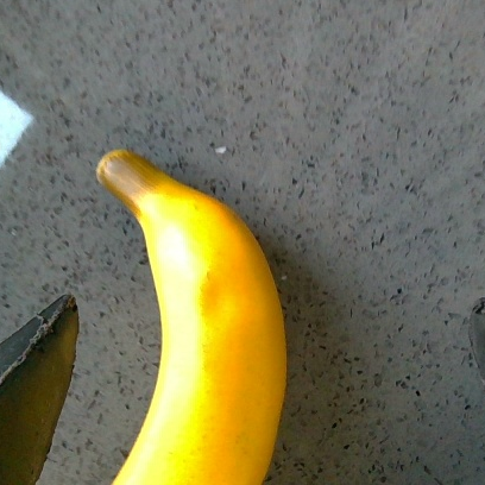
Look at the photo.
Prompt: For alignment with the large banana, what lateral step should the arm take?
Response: 0.015 meters left.

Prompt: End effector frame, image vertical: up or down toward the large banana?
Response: Down.

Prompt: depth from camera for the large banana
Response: 0.127 meters.

